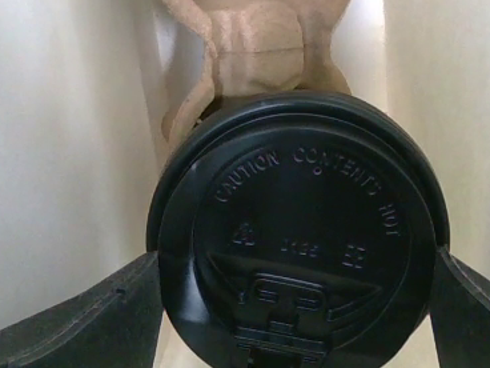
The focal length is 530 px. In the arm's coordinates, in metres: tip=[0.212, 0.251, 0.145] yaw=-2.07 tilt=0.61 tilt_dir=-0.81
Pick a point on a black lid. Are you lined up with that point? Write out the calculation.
Black lid: at (297, 218)
Going straight down, the gripper lands at: (297, 265)
Error right in the image ≈ 0.000 m
Error up in the image ≈ 0.015 m
Image right, in the arm's axes = (cos(yaw), sin(yaw)) = (cos(-2.07), sin(-2.07)) = (-0.479, -0.878)
Image up, in the arm's axes = (-sin(yaw), cos(yaw)) = (0.878, -0.479)
Move = error right × image right + error up × image up = 0.000 × (-0.479, -0.878) + 0.015 × (0.878, -0.479) = (0.013, -0.007) m
New position = tip + move = (0.212, 0.251) + (0.013, -0.007) = (0.225, 0.244) m
Distance to move = √(0.013² + (-0.007)²) = 0.015 m
Lined up (within 0.02 m)? 0.015 < 0.02, so yes
